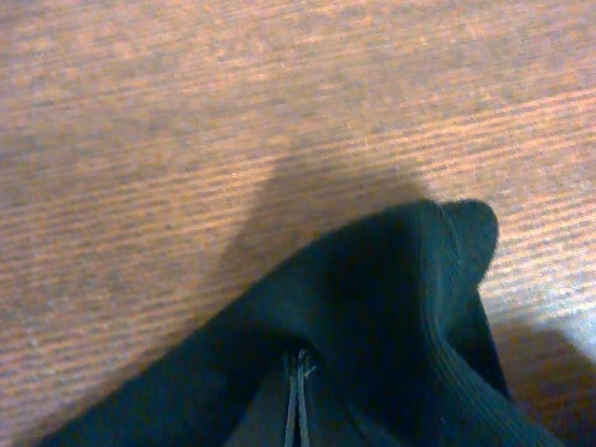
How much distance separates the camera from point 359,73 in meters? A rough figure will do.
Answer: Measured from the camera, point 359,73 is 0.11 m away.
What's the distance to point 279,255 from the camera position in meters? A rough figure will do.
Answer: The camera sees point 279,255 at a depth of 0.10 m.
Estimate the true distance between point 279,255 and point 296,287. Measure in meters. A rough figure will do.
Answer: Point 279,255 and point 296,287 sit about 0.01 m from each other.
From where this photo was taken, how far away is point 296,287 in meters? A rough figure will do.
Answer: Point 296,287 sits 0.10 m from the camera.
